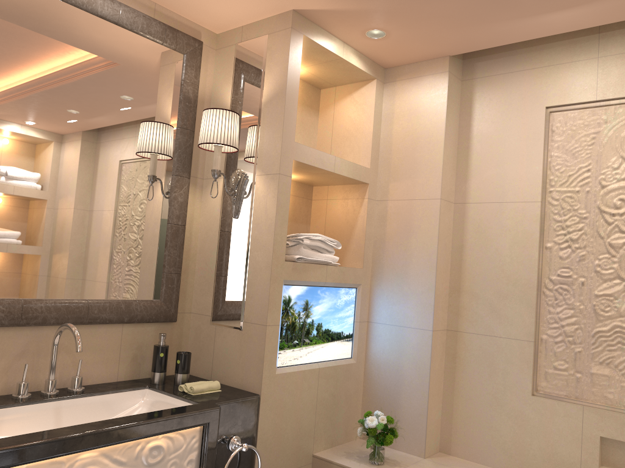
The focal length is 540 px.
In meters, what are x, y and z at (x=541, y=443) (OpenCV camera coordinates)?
(1.01, 0.92, 2.38)

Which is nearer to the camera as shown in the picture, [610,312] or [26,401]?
[26,401]

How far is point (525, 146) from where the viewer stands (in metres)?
2.56

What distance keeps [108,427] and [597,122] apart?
2.29 metres

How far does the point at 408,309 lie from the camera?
2.69m

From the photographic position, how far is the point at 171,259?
242 cm

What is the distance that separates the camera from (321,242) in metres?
2.55

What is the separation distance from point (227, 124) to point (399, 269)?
113cm

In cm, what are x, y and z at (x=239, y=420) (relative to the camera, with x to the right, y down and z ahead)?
(-29, 73, 213)

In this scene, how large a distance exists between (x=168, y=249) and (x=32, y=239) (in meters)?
0.58

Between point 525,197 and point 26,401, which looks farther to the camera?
point 525,197

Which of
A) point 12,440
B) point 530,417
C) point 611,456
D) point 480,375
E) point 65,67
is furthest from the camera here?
point 480,375

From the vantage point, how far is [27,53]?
1.94 metres

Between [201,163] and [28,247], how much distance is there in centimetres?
89

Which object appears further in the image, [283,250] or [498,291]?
[498,291]

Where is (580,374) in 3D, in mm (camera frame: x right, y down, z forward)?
(1155, 607, 2336)

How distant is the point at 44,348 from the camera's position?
79.9 inches

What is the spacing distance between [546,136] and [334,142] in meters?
1.08

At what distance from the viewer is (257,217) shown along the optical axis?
92.2 inches

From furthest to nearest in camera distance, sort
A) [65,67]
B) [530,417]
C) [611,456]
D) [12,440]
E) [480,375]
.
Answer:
1. [480,375]
2. [530,417]
3. [611,456]
4. [65,67]
5. [12,440]

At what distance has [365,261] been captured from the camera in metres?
2.81

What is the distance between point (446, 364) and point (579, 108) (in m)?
1.35

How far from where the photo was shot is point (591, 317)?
7.64ft
